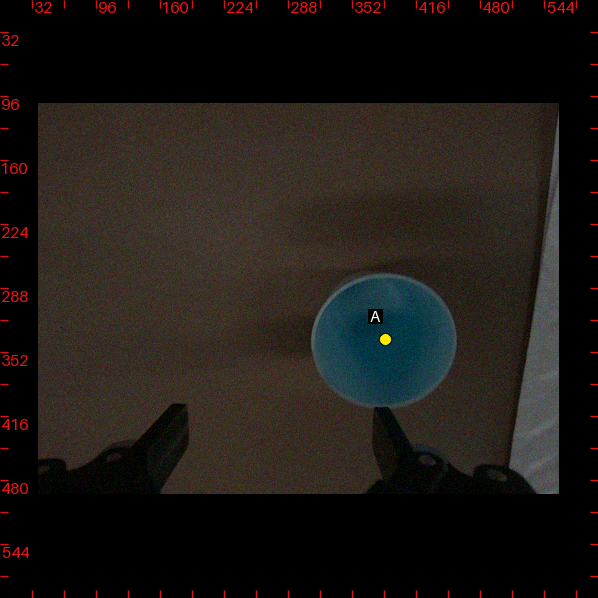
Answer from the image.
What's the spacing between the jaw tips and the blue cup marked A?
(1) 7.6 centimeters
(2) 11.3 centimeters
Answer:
2
